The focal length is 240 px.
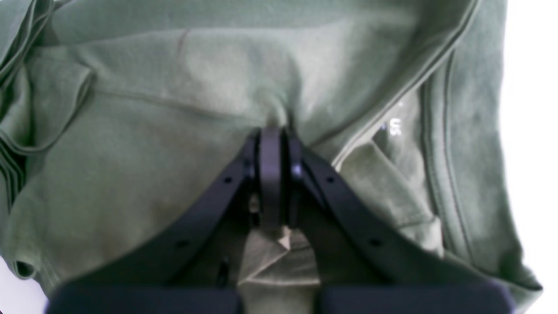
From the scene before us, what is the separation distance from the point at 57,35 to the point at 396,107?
0.19m

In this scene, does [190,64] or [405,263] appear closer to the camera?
[405,263]

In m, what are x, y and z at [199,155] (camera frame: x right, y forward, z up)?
(-0.041, 0.123, 0.001)

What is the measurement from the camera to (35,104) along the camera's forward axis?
0.437 ft

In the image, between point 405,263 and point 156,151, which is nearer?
point 405,263

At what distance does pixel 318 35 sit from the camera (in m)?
0.11

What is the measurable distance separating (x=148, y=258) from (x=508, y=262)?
0.15 metres

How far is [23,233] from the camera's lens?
13.0 centimetres

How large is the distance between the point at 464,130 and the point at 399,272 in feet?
0.32

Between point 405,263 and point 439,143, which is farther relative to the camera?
point 439,143

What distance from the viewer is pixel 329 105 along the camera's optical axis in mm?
116

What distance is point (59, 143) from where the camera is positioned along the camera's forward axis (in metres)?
0.13

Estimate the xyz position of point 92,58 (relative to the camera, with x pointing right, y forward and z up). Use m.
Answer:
(-0.102, 0.129, 0.054)

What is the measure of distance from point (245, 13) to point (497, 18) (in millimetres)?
117

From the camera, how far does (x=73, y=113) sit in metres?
0.13

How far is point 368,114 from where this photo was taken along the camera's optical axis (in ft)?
0.36

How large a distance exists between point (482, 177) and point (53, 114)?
0.22 m

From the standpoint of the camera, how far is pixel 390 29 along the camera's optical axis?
114 millimetres

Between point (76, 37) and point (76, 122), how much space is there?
4.7cm

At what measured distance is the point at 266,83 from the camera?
11.7 centimetres

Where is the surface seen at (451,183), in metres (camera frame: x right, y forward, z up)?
(0.082, 0.113, -0.012)
